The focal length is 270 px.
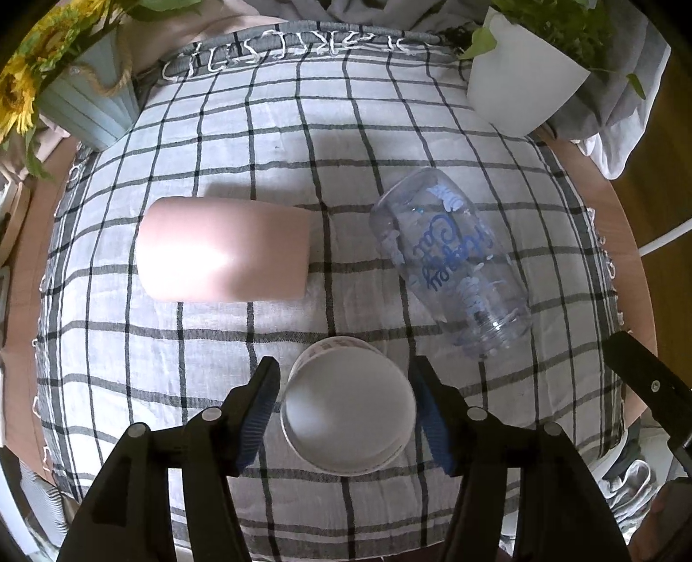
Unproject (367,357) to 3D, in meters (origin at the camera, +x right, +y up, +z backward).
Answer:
(0.008, -0.027, -0.095)

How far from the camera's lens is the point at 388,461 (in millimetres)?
87

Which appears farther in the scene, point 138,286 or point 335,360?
point 138,286

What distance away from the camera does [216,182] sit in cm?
22.2

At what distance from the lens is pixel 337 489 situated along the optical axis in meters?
0.154

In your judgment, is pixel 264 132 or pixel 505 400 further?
pixel 264 132

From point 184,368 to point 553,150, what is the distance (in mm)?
525

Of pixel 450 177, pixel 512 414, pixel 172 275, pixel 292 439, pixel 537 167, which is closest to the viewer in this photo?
pixel 292 439

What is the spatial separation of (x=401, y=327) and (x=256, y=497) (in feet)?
0.566

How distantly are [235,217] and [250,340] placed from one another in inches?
3.49

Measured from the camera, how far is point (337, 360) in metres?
0.095

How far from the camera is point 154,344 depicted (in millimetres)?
176

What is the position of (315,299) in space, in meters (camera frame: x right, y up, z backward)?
(-0.022, -0.013, -0.195)

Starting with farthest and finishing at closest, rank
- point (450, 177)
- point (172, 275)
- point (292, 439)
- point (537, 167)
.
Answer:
point (537, 167), point (450, 177), point (172, 275), point (292, 439)

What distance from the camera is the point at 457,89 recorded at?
11.67 inches

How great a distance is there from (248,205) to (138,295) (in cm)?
13.8

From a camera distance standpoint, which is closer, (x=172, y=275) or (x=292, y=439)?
(x=292, y=439)

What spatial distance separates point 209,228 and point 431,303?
0.458ft

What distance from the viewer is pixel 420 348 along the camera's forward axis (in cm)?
19.0

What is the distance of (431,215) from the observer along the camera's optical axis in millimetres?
147

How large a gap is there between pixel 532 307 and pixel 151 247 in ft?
0.969

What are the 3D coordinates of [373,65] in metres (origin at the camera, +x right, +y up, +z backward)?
(0.040, 0.308, -0.297)

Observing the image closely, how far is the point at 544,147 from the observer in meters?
0.272
